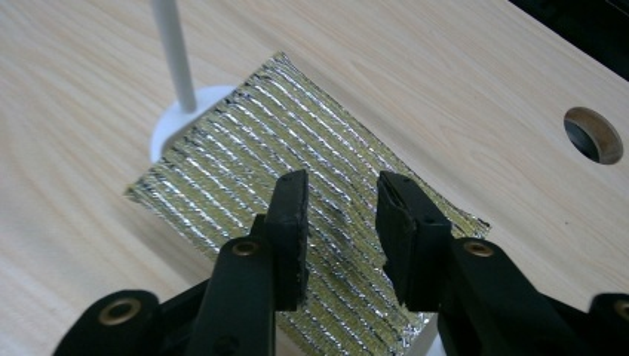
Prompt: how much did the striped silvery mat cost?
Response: can't tell from the photo.

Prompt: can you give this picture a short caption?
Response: a black gripper reaches over a shiny striped mat on a wooden table.

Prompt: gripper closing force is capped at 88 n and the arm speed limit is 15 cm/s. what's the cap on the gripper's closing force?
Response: the closing force is capped at 88 n.

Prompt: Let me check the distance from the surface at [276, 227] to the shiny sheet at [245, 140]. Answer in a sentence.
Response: In the real scene, the surface at [276, 227] and the shiny sheet at [245, 140] are separated by 0.076 meters, point to point.

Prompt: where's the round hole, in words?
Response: it's in the light wooden tabletop, off to the right of the shiny striped piece.

